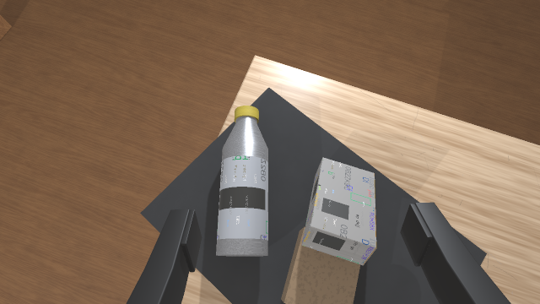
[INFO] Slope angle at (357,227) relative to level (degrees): 28 deg
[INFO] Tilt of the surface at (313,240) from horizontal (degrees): 62 deg
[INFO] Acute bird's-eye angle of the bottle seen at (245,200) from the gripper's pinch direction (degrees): 89 deg
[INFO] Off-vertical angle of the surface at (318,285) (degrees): 90 deg
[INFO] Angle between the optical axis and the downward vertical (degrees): 21 deg
